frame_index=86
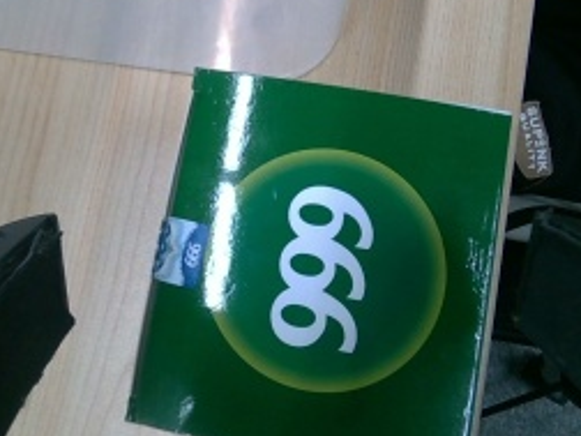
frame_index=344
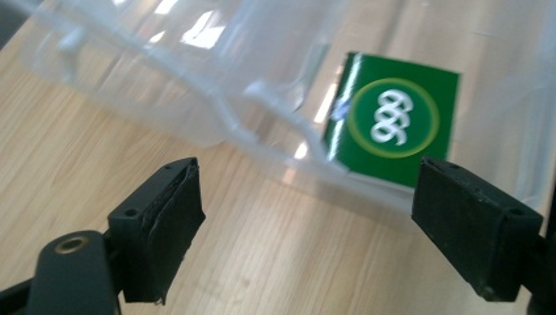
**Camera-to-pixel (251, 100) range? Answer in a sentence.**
From the viewpoint of this photo, pixel (251, 100) is 0.288 meters away.

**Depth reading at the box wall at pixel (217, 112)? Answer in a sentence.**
The estimated depth of the box wall at pixel (217, 112) from the camera is 0.289 meters.

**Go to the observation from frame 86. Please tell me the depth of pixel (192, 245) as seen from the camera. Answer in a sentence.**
Looking through the camera, pixel (192, 245) is about 0.116 meters away.

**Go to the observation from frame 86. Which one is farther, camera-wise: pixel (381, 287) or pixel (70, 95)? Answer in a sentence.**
Given pixel (381, 287) and pixel (70, 95), the farther one from the lens is pixel (70, 95).

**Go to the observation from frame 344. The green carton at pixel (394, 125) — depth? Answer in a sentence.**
Along the camera's viewing axis, the green carton at pixel (394, 125) is 0.171 meters out.

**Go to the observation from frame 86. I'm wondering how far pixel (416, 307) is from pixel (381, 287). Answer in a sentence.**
The vector from pixel (381, 287) to pixel (416, 307) has a length of 0.009 meters.

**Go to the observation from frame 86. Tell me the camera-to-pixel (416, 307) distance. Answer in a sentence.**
Relative to the camera, pixel (416, 307) sits at a depth of 0.115 meters.

